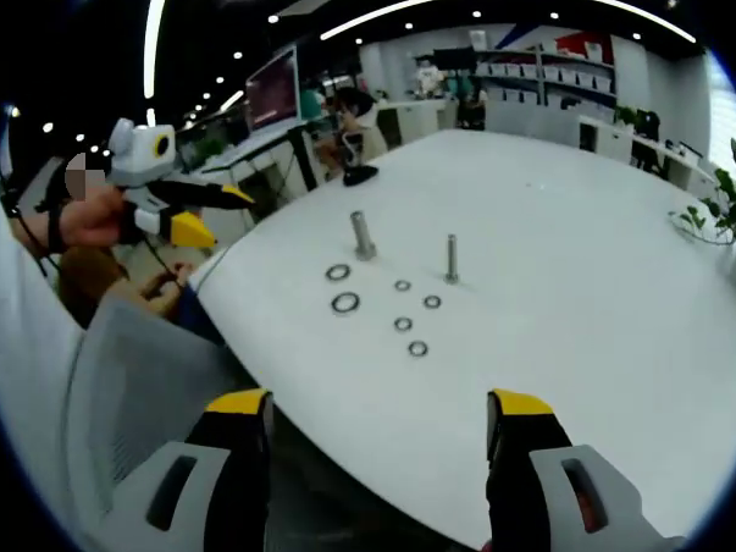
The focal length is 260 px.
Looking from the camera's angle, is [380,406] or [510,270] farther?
[510,270]

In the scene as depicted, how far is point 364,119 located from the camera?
2083 millimetres

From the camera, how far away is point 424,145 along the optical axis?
831mm

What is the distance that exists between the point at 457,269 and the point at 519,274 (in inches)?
3.20

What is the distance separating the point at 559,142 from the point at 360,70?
4.000 m

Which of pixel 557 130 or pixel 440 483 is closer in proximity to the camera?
pixel 440 483

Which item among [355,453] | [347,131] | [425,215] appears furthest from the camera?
[347,131]

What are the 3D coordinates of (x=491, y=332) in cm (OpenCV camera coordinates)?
(12.2, 5.6, 23.1)

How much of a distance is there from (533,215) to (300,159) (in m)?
0.771

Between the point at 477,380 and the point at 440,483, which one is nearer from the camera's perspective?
the point at 440,483

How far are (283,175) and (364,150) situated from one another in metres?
0.786

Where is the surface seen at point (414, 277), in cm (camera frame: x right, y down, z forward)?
(5.7, 0.2, 31.7)

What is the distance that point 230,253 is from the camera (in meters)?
0.486

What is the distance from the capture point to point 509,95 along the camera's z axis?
3158 mm

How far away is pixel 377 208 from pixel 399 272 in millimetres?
203

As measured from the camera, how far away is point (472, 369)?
0.681 feet

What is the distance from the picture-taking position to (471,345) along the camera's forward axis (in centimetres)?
22.7

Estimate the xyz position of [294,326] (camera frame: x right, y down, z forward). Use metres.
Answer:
(-0.086, 0.060, 0.293)

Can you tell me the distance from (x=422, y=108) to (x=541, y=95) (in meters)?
2.354

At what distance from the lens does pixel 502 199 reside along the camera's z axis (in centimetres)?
43.1

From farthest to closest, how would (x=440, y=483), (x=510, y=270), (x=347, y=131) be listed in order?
(x=347, y=131) > (x=510, y=270) > (x=440, y=483)

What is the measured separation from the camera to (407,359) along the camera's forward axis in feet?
0.758

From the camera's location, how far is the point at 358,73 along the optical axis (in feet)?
11.020
